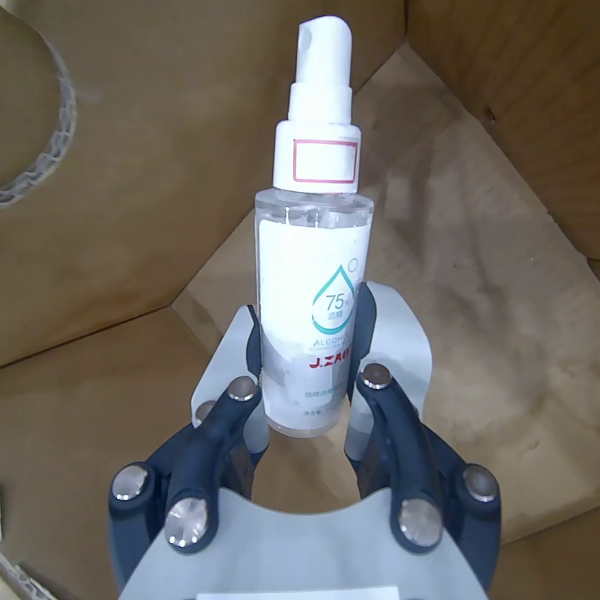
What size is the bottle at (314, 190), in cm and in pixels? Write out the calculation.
True span ≈ 13.2 cm
Edges: (314, 19), (314, 435)
Apparent span = 435 - 19 = 416 px
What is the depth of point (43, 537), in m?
0.11
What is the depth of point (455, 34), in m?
0.10
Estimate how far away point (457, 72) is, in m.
0.13
